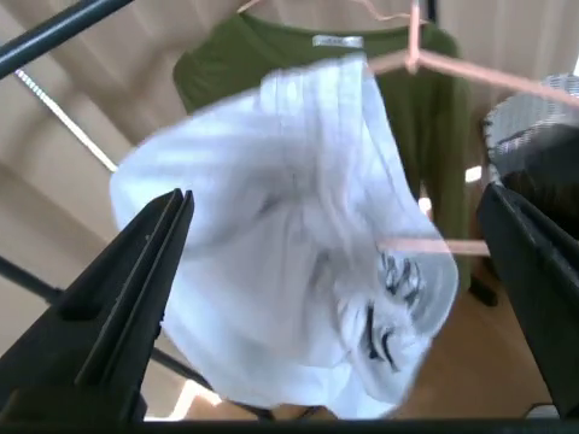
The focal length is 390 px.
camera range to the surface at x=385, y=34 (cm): 50
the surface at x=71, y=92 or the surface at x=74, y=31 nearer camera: surface at x=74, y=31
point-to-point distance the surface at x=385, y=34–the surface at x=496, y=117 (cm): 68
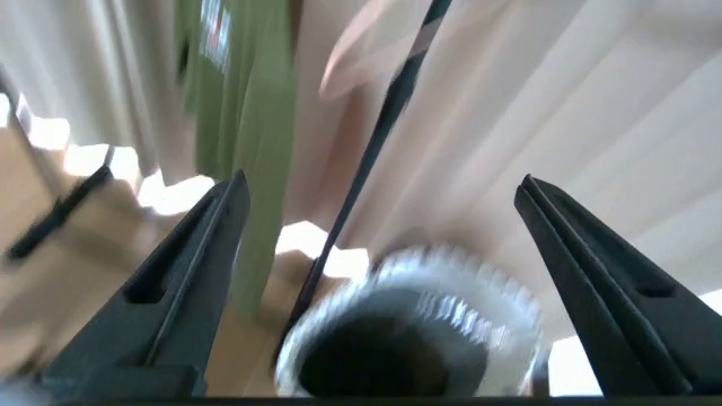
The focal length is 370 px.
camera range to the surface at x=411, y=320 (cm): 105
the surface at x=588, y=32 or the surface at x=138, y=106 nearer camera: surface at x=588, y=32
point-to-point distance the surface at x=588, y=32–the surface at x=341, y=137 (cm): 49
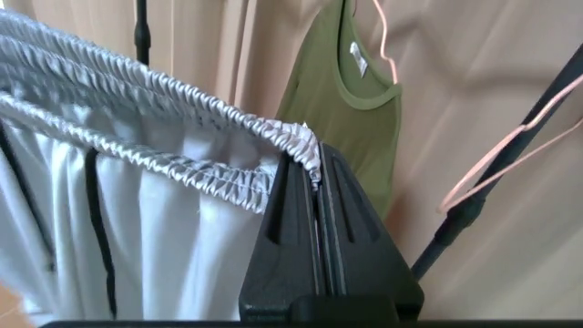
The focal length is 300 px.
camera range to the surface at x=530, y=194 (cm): 55
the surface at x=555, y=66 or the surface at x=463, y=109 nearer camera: surface at x=555, y=66
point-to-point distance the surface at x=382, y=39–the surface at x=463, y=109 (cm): 19
